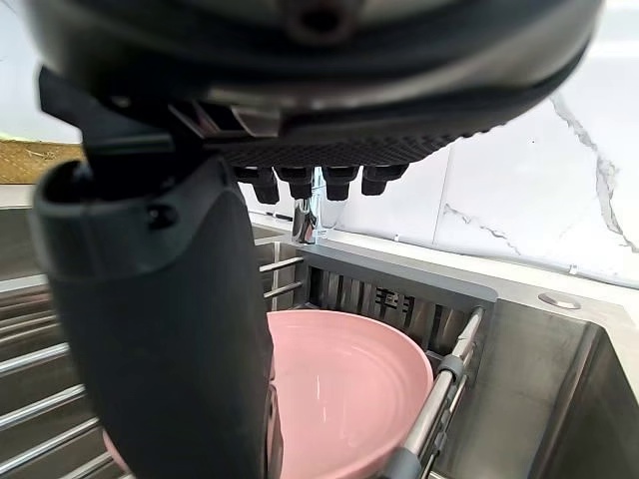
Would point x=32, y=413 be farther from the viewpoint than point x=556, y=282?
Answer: No.
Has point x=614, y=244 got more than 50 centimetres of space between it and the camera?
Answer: No.
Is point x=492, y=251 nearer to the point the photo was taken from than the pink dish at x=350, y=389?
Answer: No.
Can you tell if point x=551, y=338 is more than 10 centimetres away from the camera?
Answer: Yes.
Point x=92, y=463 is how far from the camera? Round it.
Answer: 18 centimetres.
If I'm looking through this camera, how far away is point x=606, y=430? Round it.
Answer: 16 centimetres.
